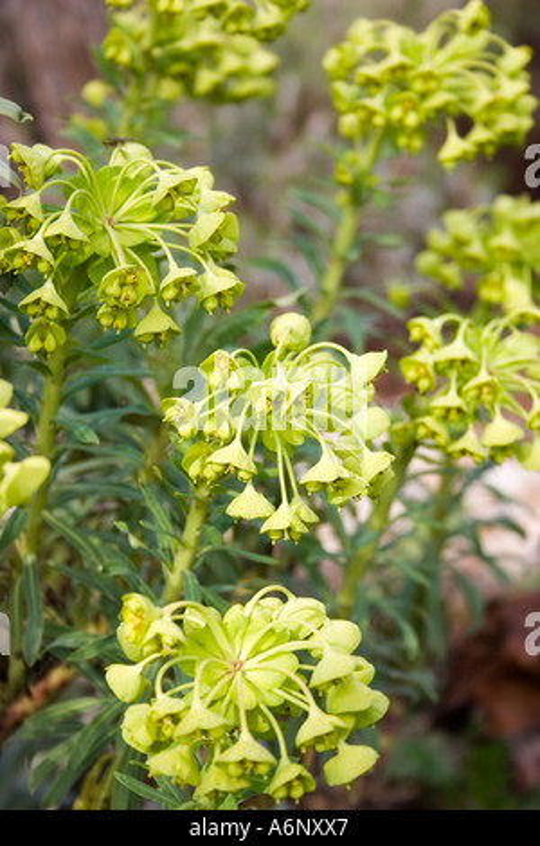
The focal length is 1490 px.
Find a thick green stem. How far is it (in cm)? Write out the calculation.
Location: (377, 531)
Edges: (341, 611), (413, 443)
Apparent span = sqrt((413 - 341)**2 + (611 - 443)**2) = 183 px
Physical span ~ 8.8 cm
Depth = focal length * physical span / apparent span = 1490 * 8.8 / 183 = 71.7 cm
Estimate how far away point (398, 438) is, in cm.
65.1
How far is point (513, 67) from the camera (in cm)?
71.8
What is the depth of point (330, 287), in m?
0.808
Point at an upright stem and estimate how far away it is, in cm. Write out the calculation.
Location: (36, 508)
Edges: (8, 699), (62, 346)
Apparent span = sqrt((62 - 8)**2 + (699 - 346)**2) = 357 px
Physical span ~ 14.6 cm
Depth = focal length * physical span / apparent span = 1490 * 14.6 / 357 = 60.9 cm
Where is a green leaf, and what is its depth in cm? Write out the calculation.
Location: (33, 611)
Edges: (31, 557), (33, 663)
Apparent span = sqrt((33 - 31)**2 + (663 - 557)**2) = 106 px
Physical span ~ 4.4 cm
Depth = focal length * physical span / apparent span = 1490 * 4.4 / 106 = 61.8 cm
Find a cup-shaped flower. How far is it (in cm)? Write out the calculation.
Location: (350, 764)
Edges: (324, 776), (373, 749)
Apparent span = sqrt((373 - 324)**2 + (776 - 749)**2) = 56 px
Physical span ~ 1.8 cm
Depth = focal length * physical span / apparent span = 1490 * 1.8 / 56 = 47.9 cm
